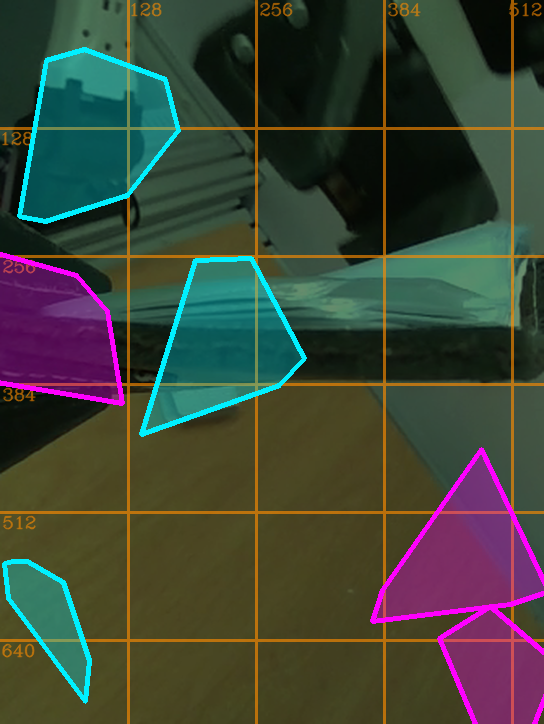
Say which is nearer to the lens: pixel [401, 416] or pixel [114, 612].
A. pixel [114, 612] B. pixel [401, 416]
A
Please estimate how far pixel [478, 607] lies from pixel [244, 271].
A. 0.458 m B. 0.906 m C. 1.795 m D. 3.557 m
A
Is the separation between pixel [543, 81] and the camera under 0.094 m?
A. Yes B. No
B
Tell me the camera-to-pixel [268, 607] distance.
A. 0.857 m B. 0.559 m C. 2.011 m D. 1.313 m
B
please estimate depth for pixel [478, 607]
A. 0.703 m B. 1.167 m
A
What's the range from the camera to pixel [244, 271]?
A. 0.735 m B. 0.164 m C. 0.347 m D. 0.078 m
A
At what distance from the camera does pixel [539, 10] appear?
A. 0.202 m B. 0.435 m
A
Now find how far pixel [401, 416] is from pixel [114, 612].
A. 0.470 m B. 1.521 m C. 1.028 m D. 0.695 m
A
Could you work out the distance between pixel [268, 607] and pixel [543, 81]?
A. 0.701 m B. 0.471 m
B
